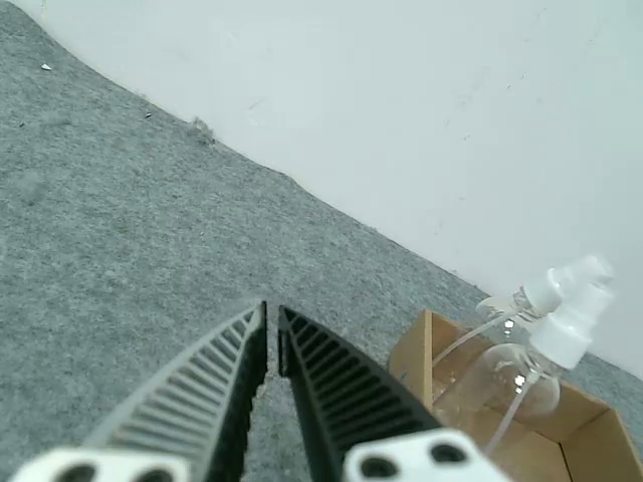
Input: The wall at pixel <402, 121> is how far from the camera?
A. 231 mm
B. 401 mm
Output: B.
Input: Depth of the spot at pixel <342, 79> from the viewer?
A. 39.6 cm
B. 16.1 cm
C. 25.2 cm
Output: A.
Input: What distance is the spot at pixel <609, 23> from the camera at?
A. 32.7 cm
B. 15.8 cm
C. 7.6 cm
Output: A.
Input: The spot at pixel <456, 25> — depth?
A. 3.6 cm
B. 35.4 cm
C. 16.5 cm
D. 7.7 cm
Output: B.
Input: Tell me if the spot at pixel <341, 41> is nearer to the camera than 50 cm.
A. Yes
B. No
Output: A.
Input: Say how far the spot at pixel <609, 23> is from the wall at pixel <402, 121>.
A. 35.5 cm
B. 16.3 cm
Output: B.
